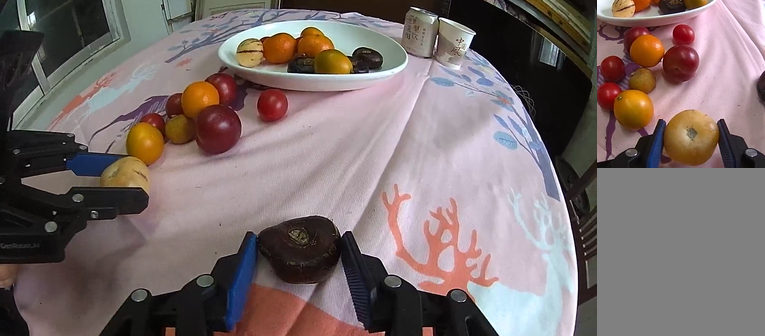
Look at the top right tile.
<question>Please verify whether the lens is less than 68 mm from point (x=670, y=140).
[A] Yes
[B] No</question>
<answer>B</answer>
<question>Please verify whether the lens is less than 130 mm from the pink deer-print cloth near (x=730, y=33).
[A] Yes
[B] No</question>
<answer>B</answer>
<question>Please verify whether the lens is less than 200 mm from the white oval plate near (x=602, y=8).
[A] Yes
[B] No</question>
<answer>B</answer>
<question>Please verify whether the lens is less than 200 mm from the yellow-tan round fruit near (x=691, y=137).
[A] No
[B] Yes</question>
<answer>B</answer>
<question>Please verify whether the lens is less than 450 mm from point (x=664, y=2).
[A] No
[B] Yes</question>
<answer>B</answer>
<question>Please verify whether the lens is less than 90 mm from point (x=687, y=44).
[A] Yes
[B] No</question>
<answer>B</answer>
